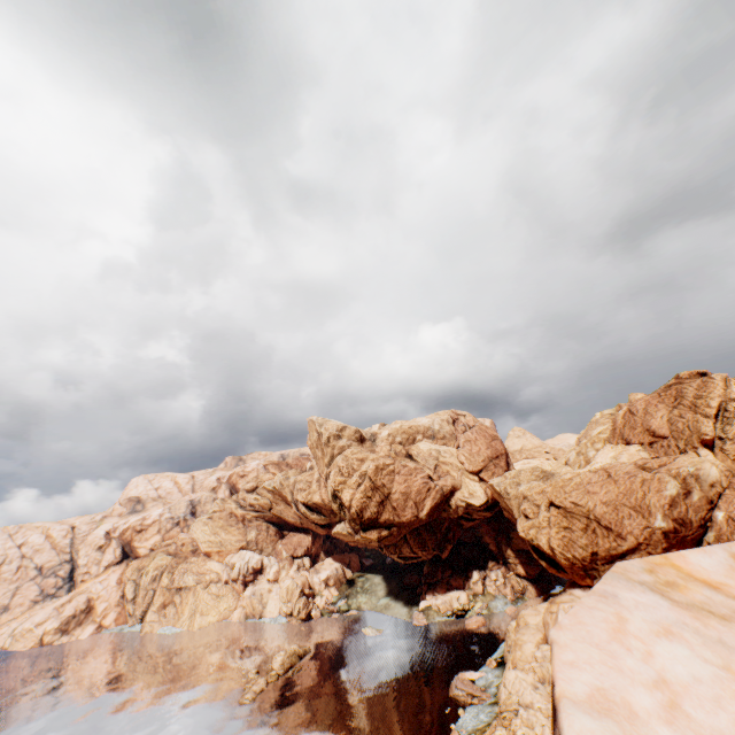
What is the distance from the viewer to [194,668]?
66.7 m

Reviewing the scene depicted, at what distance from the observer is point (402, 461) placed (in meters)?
78.4

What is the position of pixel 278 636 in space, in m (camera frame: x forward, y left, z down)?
(76.31, 18.48, 55.92)

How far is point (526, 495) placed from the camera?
196 ft

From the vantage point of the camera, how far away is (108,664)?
72.9 m

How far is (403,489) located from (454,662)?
1073 inches

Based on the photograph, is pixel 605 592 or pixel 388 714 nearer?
pixel 605 592

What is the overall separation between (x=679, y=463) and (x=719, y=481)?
479cm

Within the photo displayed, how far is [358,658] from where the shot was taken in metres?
63.2

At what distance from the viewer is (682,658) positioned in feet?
13.2

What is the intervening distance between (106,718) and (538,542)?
68838mm

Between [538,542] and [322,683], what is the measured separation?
130 feet

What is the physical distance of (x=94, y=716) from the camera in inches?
2183

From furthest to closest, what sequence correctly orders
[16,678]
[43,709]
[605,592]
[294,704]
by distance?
[16,678] > [43,709] > [294,704] > [605,592]

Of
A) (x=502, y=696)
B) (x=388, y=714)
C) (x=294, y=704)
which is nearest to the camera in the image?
(x=502, y=696)

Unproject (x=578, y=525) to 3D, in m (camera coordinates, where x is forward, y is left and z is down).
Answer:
(49.91, -28.62, 21.44)

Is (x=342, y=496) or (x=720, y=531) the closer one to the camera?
(x=720, y=531)

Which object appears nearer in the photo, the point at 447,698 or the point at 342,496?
the point at 447,698

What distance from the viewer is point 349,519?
73.5 meters

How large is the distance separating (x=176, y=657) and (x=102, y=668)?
13.7 meters

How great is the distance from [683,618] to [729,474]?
62204mm

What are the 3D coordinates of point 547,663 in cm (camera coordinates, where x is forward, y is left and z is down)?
(4372, -2138, 3518)

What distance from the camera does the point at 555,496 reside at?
52625mm
